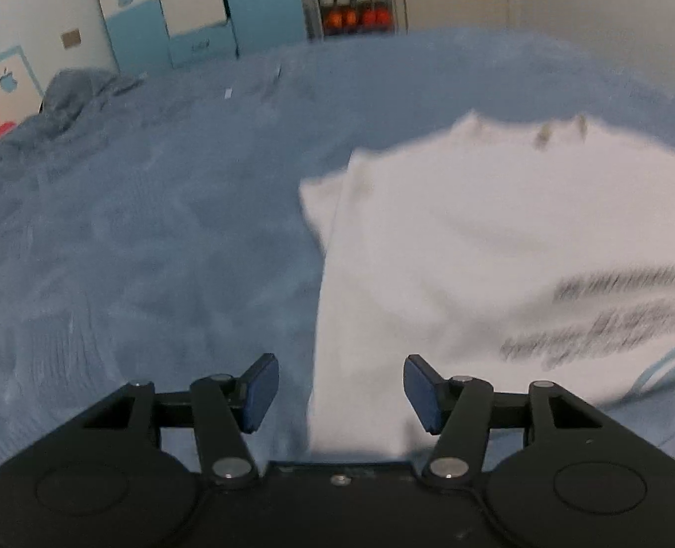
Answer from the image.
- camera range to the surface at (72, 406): 8 inches
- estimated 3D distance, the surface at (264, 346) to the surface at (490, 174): 10 inches
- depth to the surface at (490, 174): 13 inches
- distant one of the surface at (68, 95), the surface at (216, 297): the surface at (68, 95)
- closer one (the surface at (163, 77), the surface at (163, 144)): the surface at (163, 144)
